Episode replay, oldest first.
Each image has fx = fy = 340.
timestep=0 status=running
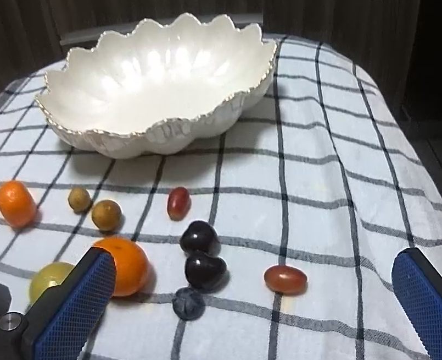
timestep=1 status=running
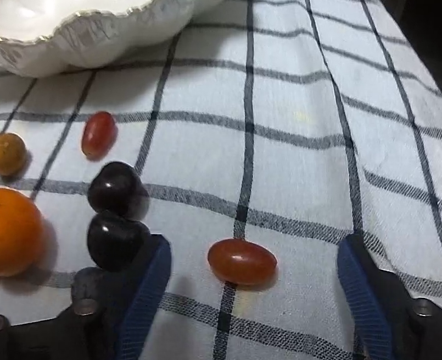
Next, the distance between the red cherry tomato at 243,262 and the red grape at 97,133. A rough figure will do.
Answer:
111 millimeters.
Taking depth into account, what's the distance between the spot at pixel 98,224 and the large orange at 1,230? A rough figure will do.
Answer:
47 millimeters.
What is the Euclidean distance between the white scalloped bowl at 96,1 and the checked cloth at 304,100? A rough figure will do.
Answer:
244 millimeters.
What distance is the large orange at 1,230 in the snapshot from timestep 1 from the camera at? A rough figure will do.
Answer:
126 millimeters.
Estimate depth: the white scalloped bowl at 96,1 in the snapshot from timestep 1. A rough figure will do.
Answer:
295 millimeters.
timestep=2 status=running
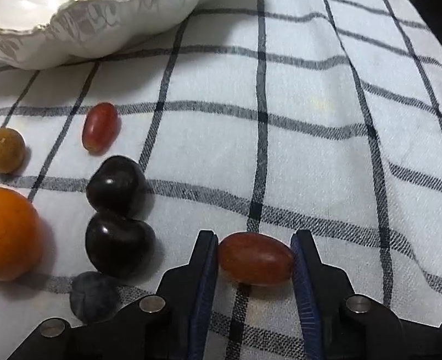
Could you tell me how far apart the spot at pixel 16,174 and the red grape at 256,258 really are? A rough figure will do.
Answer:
149 millimeters.
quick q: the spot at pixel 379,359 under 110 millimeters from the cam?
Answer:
Yes.
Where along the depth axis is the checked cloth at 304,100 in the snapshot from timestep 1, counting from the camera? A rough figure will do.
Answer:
198 millimeters.
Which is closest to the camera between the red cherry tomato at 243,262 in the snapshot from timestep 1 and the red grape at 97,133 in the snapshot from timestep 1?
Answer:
The red cherry tomato.
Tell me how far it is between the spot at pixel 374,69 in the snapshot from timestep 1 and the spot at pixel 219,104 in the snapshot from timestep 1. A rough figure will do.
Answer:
113 millimeters.
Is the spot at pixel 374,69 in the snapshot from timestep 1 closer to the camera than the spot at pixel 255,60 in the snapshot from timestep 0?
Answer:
Yes.
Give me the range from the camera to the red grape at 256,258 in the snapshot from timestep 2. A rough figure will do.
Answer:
114 millimeters.
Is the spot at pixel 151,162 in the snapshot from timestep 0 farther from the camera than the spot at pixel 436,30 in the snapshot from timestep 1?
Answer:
No.
